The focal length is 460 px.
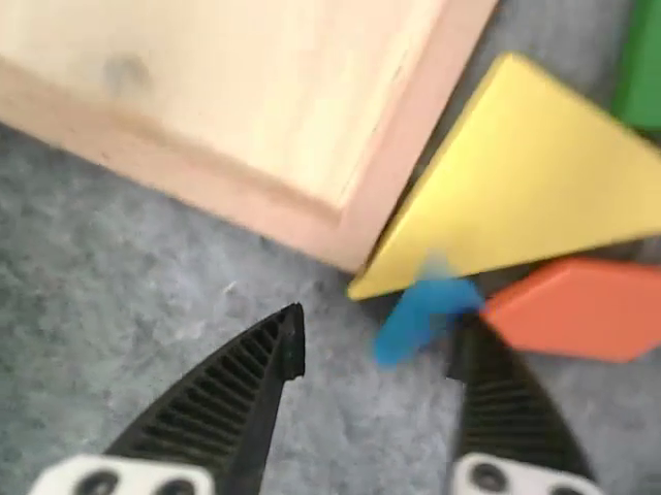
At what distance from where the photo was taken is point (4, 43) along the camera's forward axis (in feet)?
0.365

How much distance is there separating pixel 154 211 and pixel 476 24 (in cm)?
9.2

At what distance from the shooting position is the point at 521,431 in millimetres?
84

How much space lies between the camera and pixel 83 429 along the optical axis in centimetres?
14.8

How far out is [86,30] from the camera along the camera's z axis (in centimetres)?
11.1

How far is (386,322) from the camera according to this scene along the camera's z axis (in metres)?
0.132

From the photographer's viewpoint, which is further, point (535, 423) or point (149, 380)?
point (149, 380)

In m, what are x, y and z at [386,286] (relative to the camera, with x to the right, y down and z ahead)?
(0.013, 0.010, 0.125)

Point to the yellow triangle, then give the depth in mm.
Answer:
(527, 186), 114 mm

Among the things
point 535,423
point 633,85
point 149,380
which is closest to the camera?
point 535,423

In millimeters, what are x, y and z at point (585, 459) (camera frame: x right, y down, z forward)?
(41, 35, 78)

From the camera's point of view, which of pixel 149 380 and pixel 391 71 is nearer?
pixel 391 71

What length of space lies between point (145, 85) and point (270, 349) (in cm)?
7.1

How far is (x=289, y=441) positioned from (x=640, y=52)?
0.468 ft

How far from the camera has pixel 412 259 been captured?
0.122 m

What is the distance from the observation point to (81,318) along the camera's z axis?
135 mm

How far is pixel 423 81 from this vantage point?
107 mm
